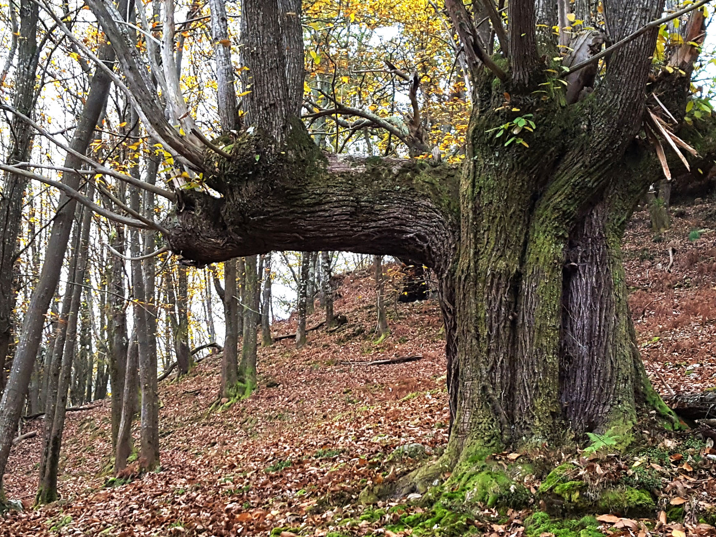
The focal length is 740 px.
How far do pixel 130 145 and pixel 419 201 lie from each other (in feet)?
23.1

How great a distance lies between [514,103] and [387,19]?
471 inches

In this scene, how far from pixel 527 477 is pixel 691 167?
9.05ft

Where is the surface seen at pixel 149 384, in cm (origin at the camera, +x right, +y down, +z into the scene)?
(-357, 197, 1247)

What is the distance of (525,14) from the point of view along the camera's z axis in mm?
4779

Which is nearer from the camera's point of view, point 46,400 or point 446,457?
point 446,457

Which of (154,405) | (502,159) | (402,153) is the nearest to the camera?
(502,159)

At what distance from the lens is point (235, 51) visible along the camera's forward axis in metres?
6.22

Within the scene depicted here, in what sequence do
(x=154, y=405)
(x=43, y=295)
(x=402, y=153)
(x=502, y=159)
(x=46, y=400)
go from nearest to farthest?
(x=502, y=159)
(x=43, y=295)
(x=154, y=405)
(x=402, y=153)
(x=46, y=400)

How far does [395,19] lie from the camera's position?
1603 centimetres

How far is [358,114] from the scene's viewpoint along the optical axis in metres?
6.69

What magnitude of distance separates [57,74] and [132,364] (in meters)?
5.96

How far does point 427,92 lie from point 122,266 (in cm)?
928

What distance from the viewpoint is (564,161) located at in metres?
5.40

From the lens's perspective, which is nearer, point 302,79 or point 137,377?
point 302,79

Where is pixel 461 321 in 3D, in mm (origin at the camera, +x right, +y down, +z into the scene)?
(758, 390, 5480)

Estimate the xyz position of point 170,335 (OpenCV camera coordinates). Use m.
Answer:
(-6.87, 2.45, 26.68)

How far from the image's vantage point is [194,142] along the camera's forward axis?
18.5 ft

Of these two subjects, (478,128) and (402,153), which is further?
(402,153)

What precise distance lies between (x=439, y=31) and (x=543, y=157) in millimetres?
10581

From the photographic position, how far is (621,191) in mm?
5747

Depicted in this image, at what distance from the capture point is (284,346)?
25.2m

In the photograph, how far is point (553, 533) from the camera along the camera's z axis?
4443 millimetres
